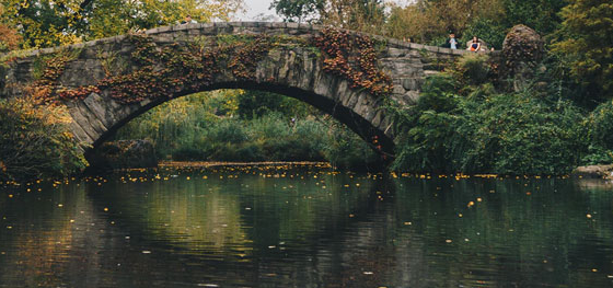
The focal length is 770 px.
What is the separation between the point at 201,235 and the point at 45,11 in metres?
18.6

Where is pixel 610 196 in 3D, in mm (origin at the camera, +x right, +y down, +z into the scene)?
(4323, 745, 11376)

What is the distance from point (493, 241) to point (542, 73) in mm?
13104

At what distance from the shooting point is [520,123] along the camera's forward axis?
1727cm

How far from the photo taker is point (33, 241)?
684cm

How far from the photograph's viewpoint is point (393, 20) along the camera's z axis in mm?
31158

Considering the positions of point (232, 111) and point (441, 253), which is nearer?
point (441, 253)

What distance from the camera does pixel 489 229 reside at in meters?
7.88

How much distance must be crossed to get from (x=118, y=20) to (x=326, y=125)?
7.60 meters

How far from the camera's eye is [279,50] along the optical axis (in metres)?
18.6

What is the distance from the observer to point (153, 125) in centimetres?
2466

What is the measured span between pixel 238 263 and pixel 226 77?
1288 cm

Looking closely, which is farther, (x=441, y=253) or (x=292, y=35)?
(x=292, y=35)

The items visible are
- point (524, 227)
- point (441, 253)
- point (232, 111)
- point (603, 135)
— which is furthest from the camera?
point (232, 111)

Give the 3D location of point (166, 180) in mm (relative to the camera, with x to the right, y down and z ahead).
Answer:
(-3029, 786, 16511)

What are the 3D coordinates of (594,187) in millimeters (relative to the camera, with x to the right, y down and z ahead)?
(4710, 711, 13029)

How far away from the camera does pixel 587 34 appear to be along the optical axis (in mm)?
17941

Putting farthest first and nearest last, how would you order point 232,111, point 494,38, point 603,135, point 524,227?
point 232,111 > point 494,38 > point 603,135 > point 524,227

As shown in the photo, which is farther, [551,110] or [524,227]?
[551,110]

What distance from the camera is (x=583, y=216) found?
894cm

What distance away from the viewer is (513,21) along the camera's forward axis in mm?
23174

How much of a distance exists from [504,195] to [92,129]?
31.7ft

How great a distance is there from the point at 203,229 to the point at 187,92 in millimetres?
10892
